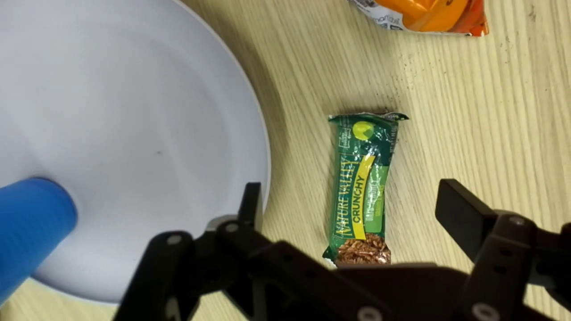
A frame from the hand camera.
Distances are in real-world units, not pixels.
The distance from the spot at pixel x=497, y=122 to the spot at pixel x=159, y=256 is 0.246 m.
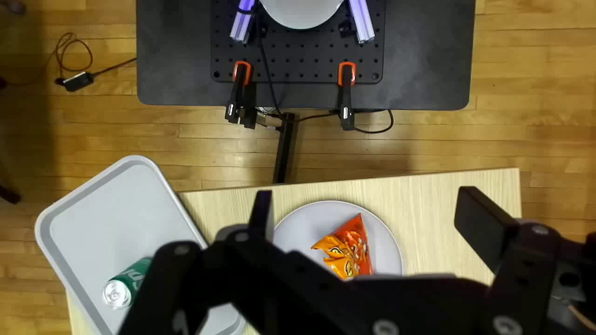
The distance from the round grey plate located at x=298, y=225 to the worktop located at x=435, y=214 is 0.256 m.
